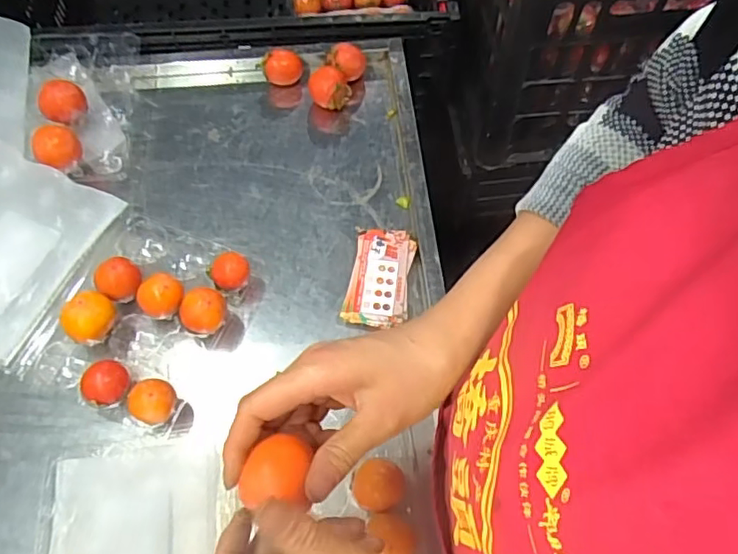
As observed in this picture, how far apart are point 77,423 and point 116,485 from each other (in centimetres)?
7.4

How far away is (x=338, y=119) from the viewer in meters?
0.708

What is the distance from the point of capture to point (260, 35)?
720 mm

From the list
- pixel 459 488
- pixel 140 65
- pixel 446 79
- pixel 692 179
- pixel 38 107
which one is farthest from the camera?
pixel 446 79

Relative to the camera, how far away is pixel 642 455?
0.593 feet

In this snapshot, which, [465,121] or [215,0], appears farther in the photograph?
[215,0]

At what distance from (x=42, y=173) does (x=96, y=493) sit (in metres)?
0.321

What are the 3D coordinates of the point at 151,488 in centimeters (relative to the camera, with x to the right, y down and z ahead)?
(-19.1, 18.5, 51.6)

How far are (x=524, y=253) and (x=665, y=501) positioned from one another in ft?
0.668

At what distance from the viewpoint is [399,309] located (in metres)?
0.577

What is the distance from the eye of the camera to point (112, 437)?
0.534 meters

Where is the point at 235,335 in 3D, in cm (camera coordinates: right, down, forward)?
(-13.3, 5.8, 58.6)

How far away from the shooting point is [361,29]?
73.0 cm

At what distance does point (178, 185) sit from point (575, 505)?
56.9cm

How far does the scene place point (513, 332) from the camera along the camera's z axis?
298 millimetres

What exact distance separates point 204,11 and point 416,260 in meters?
0.713

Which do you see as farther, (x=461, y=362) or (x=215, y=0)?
(x=215, y=0)

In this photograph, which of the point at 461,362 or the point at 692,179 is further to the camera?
the point at 461,362

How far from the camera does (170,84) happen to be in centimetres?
74.5

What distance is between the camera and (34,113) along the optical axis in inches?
26.21

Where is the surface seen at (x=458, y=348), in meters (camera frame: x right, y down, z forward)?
(0.052, 0.042, 0.339)

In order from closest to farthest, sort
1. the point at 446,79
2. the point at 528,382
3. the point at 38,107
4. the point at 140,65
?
the point at 528,382 → the point at 38,107 → the point at 140,65 → the point at 446,79

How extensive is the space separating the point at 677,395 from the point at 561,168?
8.84 inches
